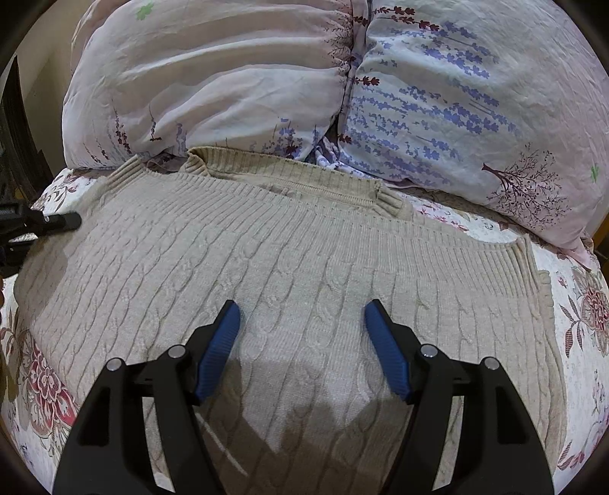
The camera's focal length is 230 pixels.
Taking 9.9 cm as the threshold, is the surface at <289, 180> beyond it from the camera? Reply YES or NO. YES
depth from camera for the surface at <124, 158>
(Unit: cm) 22.3
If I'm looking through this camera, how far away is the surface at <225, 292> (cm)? 11.7
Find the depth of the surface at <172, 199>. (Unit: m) 0.174
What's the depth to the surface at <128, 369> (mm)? 58
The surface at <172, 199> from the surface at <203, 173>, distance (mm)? 44
